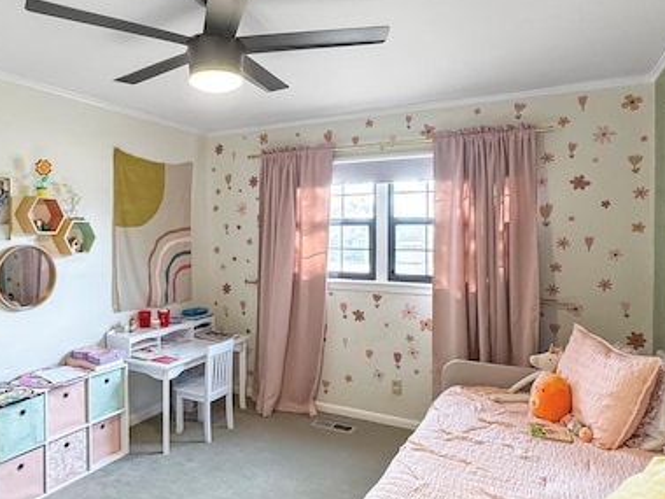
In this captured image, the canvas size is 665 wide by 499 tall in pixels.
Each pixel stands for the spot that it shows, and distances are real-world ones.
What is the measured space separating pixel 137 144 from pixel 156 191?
381 millimetres

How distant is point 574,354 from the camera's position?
2723 mm

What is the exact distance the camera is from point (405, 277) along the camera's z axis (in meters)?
3.91

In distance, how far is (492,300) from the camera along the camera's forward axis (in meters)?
3.39

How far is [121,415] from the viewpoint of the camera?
3.08 meters

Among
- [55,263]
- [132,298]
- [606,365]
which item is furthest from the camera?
[132,298]

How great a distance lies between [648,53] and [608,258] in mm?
1148

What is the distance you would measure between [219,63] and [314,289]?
238 centimetres

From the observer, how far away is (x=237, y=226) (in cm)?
426

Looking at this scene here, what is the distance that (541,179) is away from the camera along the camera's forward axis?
3446 millimetres

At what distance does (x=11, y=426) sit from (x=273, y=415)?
6.53ft

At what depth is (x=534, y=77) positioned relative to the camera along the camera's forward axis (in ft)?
10.4

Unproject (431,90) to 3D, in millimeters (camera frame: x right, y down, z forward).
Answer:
(589, -984, 3330)

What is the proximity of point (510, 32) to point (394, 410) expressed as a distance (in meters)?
2.59

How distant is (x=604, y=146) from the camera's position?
10.9 ft

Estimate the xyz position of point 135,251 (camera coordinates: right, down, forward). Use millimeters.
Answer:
(-1490, 16, 3619)

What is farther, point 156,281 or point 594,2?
point 156,281

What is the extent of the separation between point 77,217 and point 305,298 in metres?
1.75

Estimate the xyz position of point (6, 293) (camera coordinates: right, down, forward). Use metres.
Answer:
(-1.91, 0.25, 2.70)

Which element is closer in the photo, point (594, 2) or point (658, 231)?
point (594, 2)

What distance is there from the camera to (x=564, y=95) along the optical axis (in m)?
3.40

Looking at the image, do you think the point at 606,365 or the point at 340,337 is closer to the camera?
the point at 606,365

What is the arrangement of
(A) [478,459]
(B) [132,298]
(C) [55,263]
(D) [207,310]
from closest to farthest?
(A) [478,459] < (C) [55,263] < (B) [132,298] < (D) [207,310]
